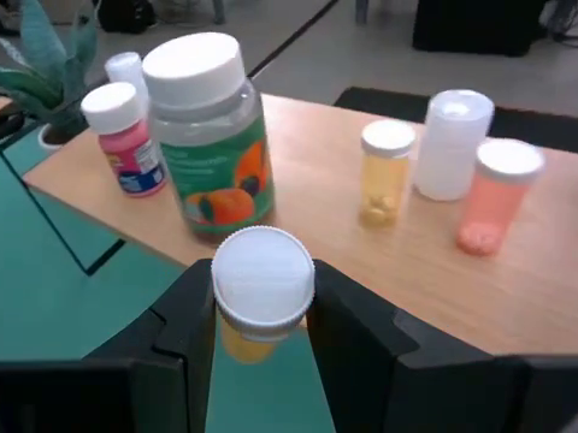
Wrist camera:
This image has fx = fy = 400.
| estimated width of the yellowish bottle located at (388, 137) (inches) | 1.0 |
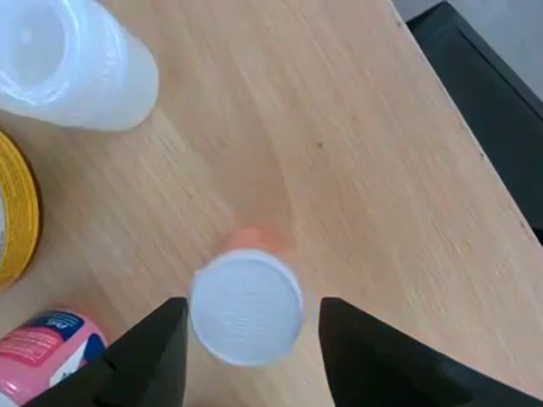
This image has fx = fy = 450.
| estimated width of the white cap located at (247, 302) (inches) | 0.9 |
